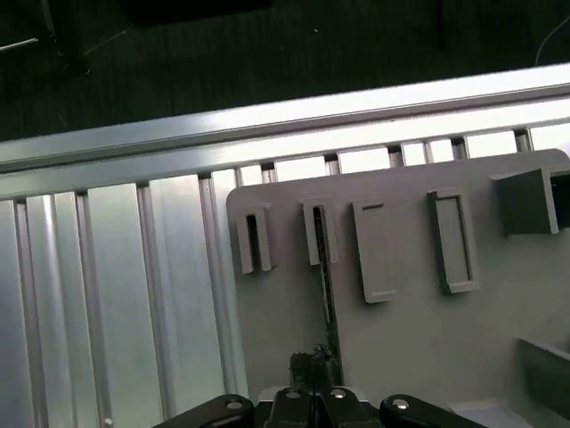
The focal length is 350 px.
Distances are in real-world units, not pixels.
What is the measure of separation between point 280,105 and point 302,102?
0.013 m

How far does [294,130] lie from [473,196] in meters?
0.114

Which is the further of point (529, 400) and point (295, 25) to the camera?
point (295, 25)

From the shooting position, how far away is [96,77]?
1048mm

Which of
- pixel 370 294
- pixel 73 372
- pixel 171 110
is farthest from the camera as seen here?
pixel 171 110

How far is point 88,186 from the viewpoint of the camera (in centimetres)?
21.8

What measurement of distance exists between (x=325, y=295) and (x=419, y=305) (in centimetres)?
5.6

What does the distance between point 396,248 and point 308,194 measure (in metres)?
0.061

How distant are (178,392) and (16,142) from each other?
7.31 inches

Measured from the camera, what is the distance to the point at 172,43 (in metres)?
1.046

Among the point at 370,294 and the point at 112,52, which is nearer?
the point at 370,294

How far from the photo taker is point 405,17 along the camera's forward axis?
41.17 inches

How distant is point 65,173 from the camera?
219 mm

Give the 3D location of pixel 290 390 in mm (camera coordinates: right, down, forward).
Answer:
(2, 60, 123)

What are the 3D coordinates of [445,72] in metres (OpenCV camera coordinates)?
(0.481, -0.434, 1.040)

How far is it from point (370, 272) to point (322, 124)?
9.4 centimetres

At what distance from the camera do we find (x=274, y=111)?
217mm

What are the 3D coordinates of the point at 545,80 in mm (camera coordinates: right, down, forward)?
(162, -85, 216)

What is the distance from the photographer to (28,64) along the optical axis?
1.055m

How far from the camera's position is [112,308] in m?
0.216

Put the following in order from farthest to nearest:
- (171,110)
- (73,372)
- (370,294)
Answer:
(171,110) > (73,372) > (370,294)

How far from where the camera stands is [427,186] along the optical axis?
0.209m

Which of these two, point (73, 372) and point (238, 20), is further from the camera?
point (238, 20)
